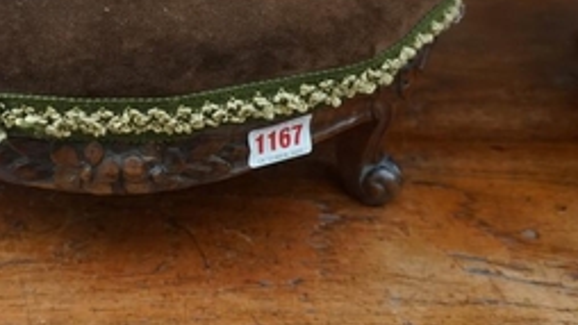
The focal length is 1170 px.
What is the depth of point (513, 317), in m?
0.634
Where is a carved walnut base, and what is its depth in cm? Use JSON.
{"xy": [110, 153], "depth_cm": 59.3}
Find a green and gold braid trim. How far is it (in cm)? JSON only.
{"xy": [119, 112], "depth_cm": 57.4}
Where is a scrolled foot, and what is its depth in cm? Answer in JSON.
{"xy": [369, 157], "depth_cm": 67.9}
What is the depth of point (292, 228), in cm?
68.2
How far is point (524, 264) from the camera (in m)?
0.663
